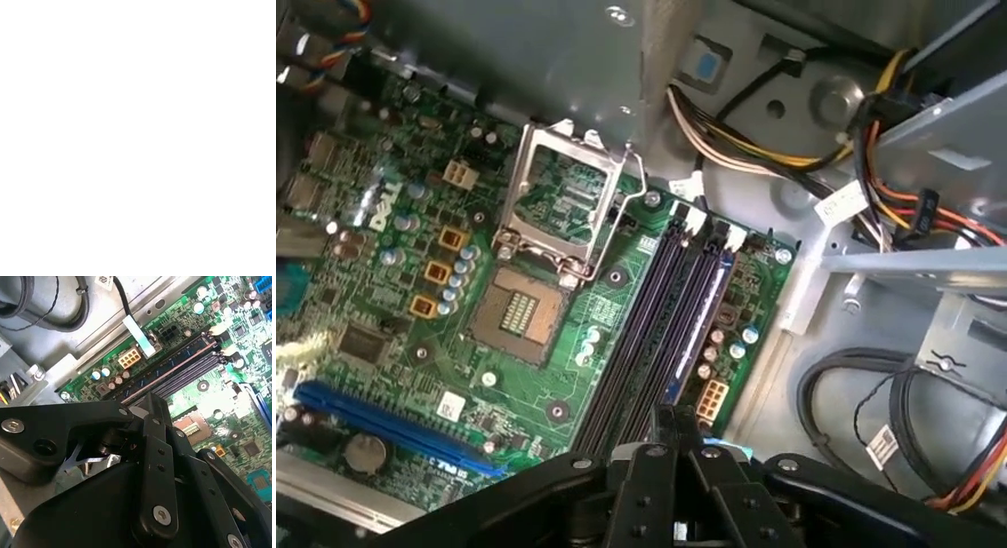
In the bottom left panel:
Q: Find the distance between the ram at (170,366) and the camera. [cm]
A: Somewhere near 18.0cm.
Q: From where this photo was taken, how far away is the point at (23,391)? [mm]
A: 197mm or so.
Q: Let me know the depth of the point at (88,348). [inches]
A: 8.6in or so.
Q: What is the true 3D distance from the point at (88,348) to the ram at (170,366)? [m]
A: About 0.086m.
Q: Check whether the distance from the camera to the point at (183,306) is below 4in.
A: No
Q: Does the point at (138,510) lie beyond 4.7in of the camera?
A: No
